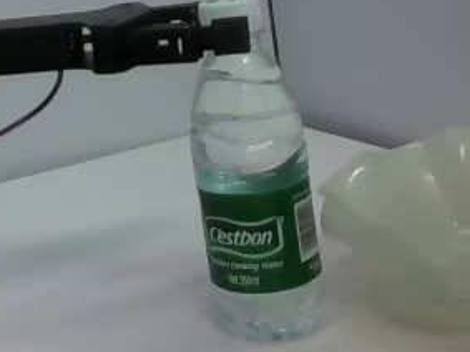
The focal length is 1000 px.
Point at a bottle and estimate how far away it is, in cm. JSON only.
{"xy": [246, 138], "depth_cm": 50.8}
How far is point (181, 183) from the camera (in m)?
0.832
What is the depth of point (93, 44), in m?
0.533
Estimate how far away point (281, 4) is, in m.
0.985
